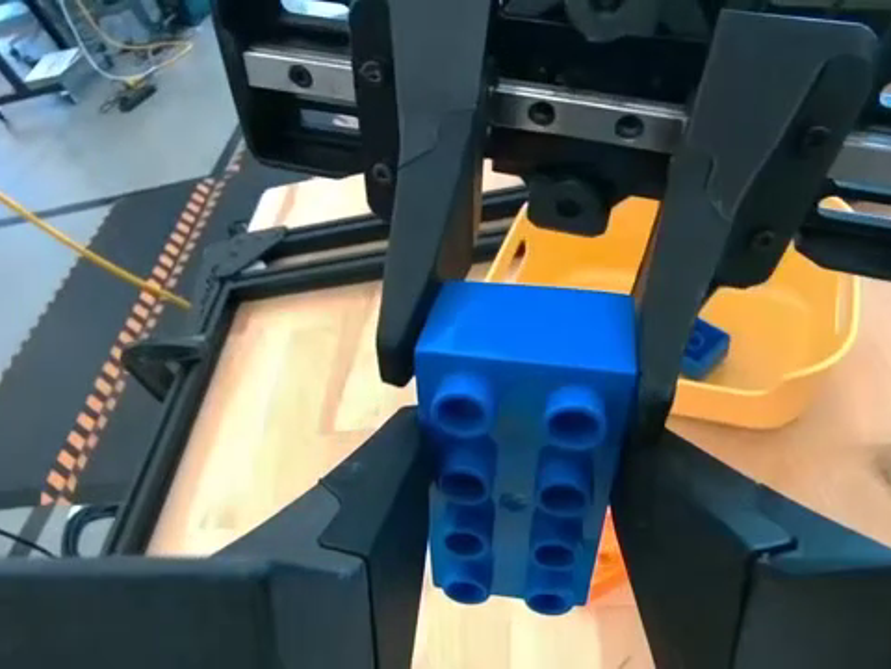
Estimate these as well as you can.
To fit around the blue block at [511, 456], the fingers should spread 3.0 centimeters.
